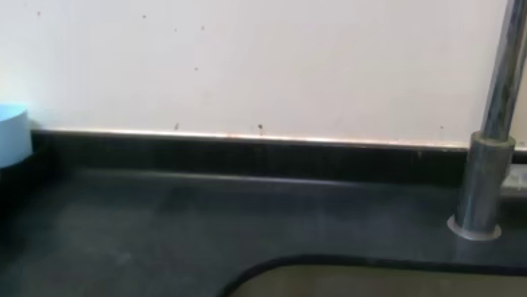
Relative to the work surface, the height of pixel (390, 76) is 0.121 metres.
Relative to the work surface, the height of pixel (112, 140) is 0.041 metres.
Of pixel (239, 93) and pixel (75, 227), pixel (75, 227) is lower.
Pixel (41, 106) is 0.074 metres above the work surface.
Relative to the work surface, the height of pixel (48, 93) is 0.091 metres.
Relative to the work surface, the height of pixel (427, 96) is 0.100 metres.
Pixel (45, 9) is 0.182 metres above the work surface.
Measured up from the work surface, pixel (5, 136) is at 0.066 metres.
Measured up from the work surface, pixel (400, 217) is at 0.000 metres.
